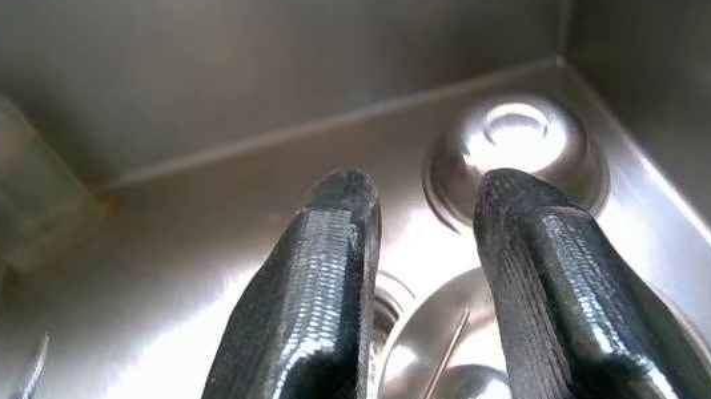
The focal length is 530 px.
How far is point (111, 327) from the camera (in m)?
0.379
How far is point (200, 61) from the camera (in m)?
0.413
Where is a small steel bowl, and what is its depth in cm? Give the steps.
Location: (526, 133)
Endpoints: (426, 166), (598, 150)
Size in the image = sqrt((598 - 426)^2 + (166 - 150)^2) = 173 px
Physical size: about 13.5 cm
Depth = focal length * physical size / size in the image = 530 * 13.5 / 173 = 41.4 cm
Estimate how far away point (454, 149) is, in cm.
40.7
